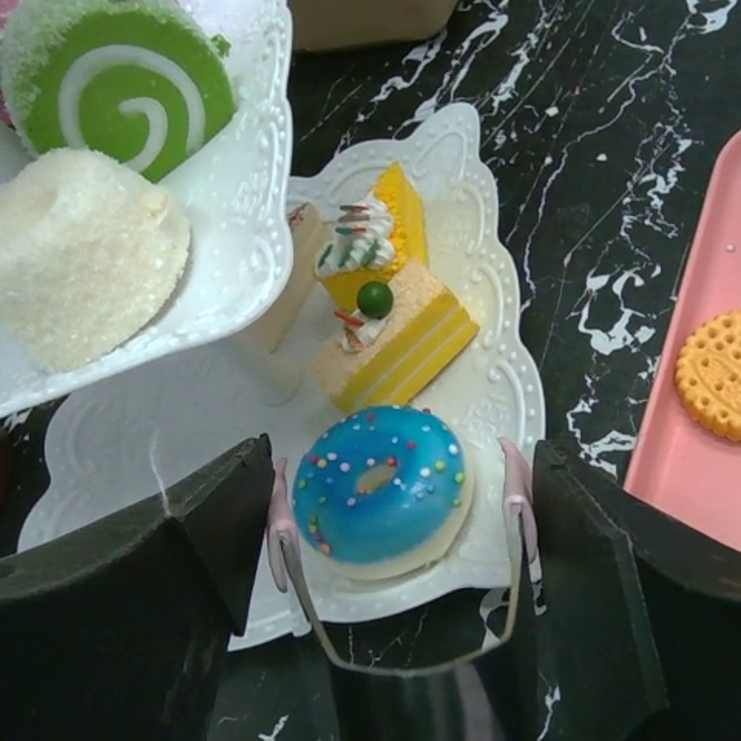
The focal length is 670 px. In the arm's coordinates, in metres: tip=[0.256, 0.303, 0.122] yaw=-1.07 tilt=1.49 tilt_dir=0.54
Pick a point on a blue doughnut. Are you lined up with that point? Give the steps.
Blue doughnut: pixel (366, 517)
Where the gripper would land if lowered vertically: (517, 574)
Gap right in the image ≈ -0.045 m
Gap up in the image ≈ 0.019 m
Image right, in the arm's axes = (cos(yaw), sin(yaw)) = (cos(-1.07), sin(-1.07)) = (0.480, -0.877)
Image up, in the arm's axes = (-sin(yaw), cos(yaw)) = (0.877, 0.480)
Move = gap right * image right + gap up * image up = -0.045 * (0.480, -0.877) + 0.019 * (0.877, 0.480) = (-0.005, 0.049) m
Goal = tip + move = (0.256, 0.303) + (-0.005, 0.049) = (0.251, 0.352) m
Distance to move = sqrt((-0.005)^2 + 0.049^2) = 0.049 m
Lined up (within 0.02 m)? 0.049 >= 0.02, so no
